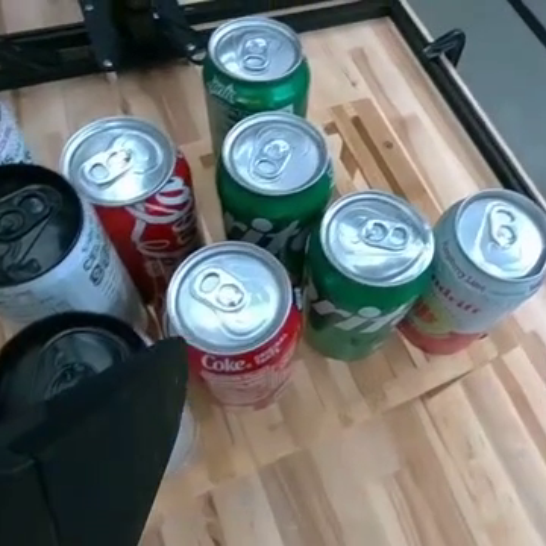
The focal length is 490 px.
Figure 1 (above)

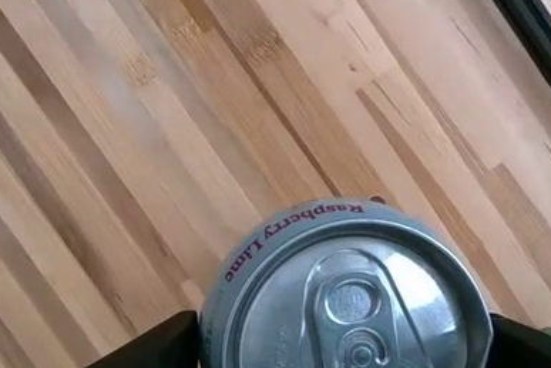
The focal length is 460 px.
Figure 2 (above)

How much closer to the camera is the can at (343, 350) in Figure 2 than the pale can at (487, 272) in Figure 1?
14.9 centimetres
